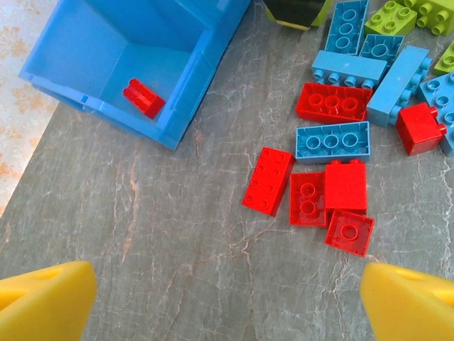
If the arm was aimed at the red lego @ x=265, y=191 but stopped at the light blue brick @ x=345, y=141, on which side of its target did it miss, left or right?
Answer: right
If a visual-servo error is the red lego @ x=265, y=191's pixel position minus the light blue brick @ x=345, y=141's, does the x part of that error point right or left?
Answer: left
